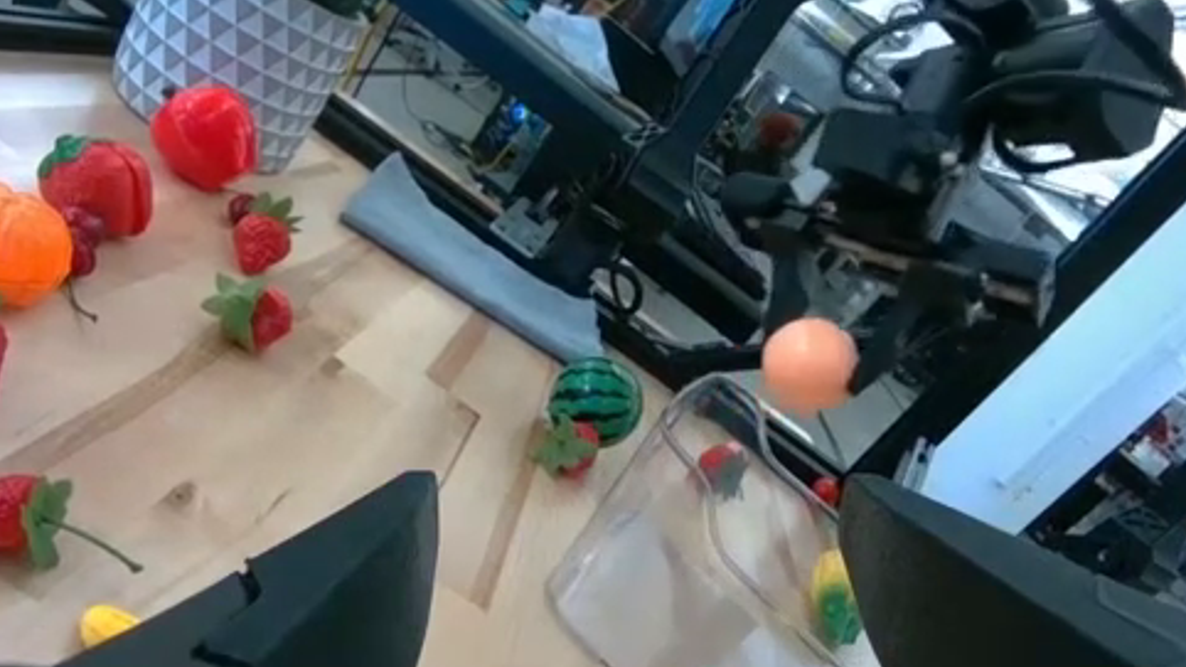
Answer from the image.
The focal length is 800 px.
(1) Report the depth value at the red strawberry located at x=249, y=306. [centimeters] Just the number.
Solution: 32.8
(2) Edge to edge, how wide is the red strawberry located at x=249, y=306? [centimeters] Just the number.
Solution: 3.3
